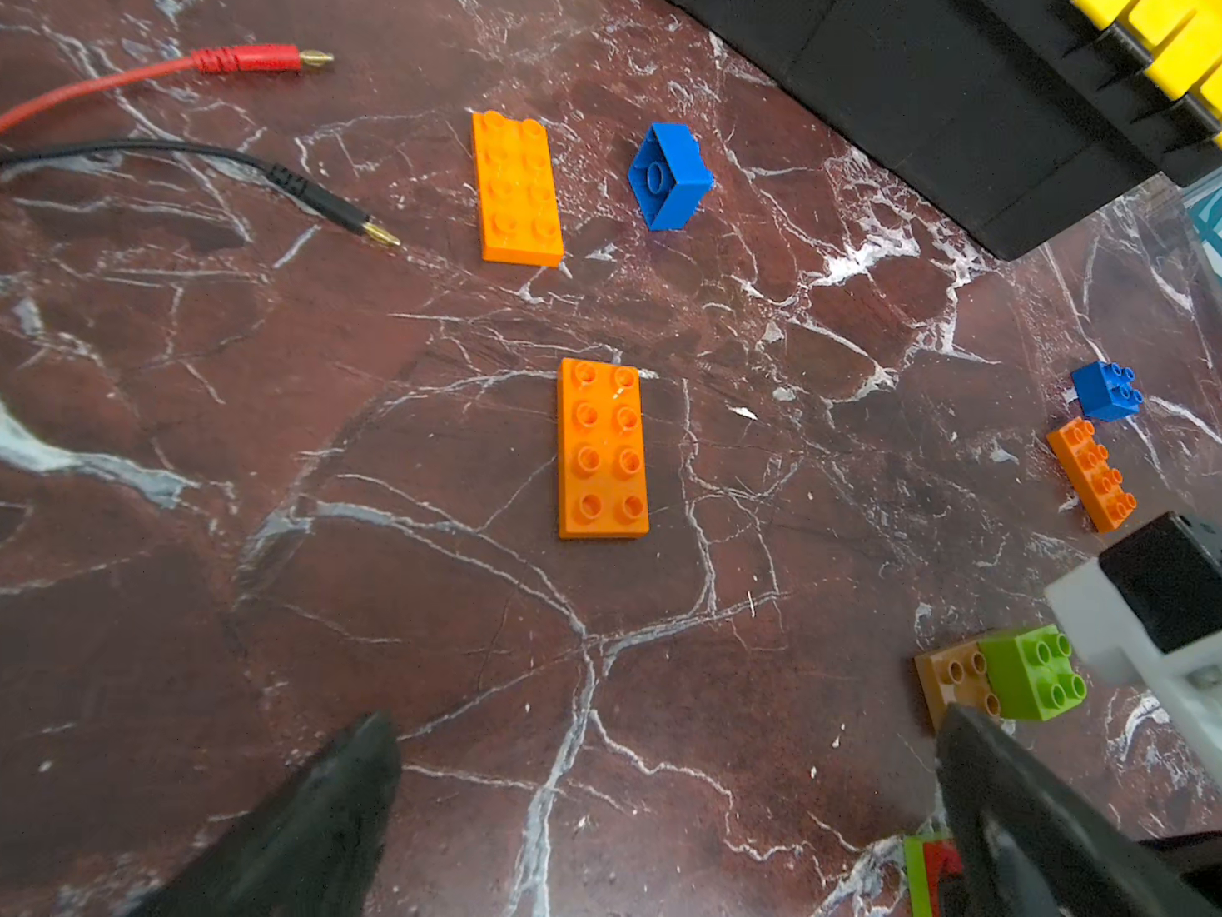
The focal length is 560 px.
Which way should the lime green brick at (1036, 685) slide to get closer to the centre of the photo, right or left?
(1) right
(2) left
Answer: 2
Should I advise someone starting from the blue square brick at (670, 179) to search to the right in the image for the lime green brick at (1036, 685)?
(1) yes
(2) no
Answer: 1
